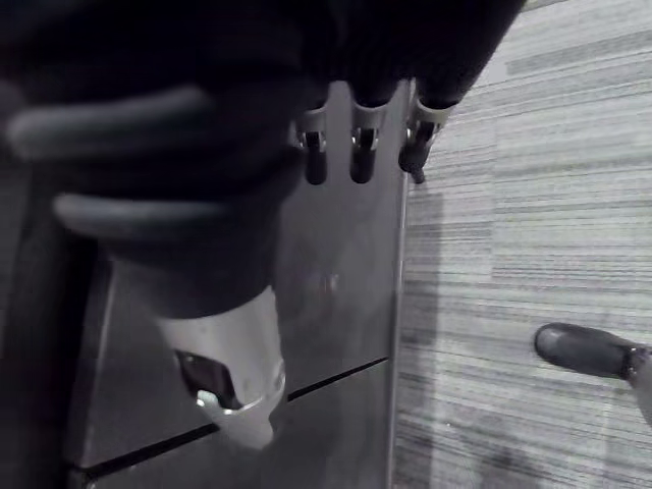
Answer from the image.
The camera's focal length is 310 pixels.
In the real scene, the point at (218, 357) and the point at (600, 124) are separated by 0.75 metres, point to point.
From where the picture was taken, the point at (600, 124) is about 0.54 metres away.
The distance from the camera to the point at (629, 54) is 0.53 metres.
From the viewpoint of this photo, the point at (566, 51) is 0.59 metres away.
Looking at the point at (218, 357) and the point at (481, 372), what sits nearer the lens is the point at (218, 357).
